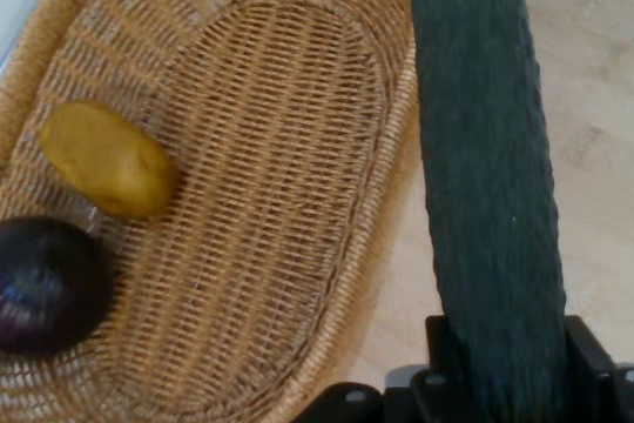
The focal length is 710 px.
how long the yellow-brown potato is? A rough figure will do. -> 9 centimetres
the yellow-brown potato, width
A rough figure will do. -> 5 centimetres
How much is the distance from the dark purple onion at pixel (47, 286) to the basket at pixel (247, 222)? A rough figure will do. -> 11 centimetres
